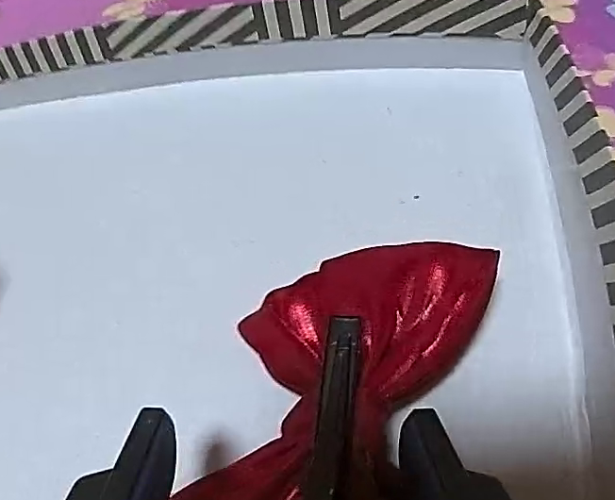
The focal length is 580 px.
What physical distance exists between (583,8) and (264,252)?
0.211 meters

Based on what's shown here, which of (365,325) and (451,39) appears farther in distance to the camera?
(451,39)

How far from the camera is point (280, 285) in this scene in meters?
0.173

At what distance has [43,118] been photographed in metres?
0.250

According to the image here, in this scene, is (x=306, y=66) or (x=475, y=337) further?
(x=306, y=66)

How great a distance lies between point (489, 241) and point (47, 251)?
0.497 feet

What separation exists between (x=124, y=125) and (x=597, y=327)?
19.5 cm

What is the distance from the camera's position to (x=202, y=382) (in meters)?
0.156

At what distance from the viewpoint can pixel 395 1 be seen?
8.11 inches

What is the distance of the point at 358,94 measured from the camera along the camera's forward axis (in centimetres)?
22.1

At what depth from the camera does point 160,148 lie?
0.221m

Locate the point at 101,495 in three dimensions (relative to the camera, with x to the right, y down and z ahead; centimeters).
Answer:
(-3.3, 4.0, 8.5)

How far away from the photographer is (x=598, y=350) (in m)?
0.133

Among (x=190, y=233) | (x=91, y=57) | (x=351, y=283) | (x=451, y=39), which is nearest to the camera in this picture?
(x=351, y=283)

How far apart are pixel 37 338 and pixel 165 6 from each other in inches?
8.66

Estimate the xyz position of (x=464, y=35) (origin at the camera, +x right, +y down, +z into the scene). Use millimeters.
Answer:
(62, -84, 212)

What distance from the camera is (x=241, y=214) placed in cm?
19.3

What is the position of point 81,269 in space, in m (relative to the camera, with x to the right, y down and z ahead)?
(-0.077, 0.006, 0.189)

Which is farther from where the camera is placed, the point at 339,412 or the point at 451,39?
the point at 451,39

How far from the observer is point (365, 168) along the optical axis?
197 millimetres

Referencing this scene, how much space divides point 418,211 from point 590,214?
2.17 inches

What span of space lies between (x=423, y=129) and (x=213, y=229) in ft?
0.273

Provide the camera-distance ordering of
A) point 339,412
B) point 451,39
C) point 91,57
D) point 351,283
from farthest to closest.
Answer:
point 91,57 → point 451,39 → point 351,283 → point 339,412
